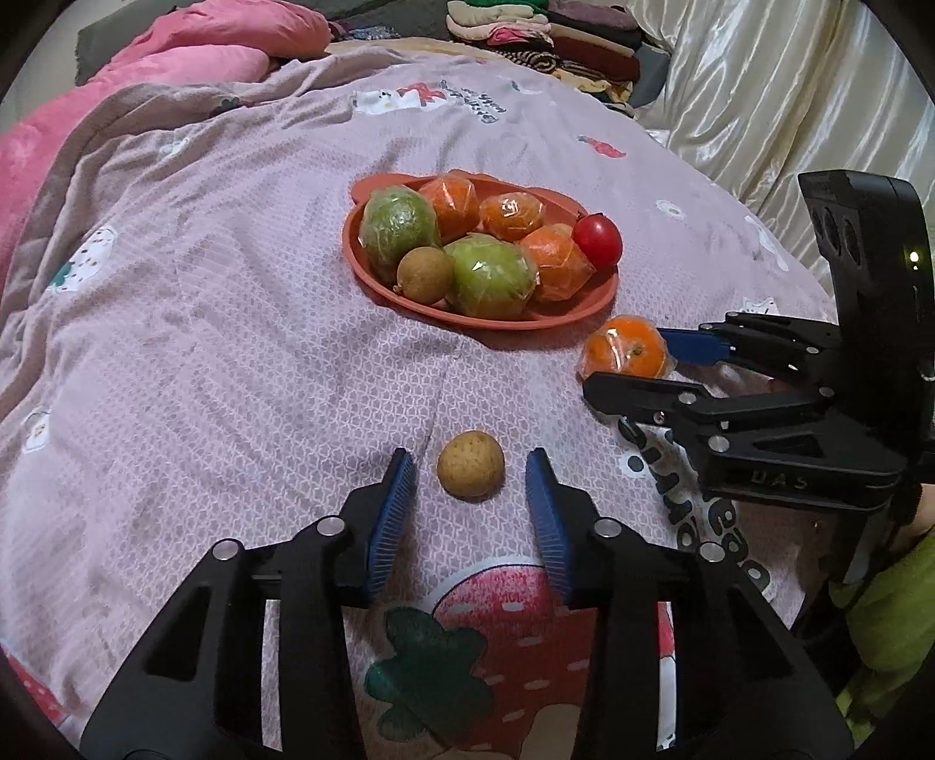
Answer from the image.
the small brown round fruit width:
2.5cm
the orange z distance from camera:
14.7cm
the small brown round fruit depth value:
12.1cm
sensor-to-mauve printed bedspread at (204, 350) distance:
13.0cm
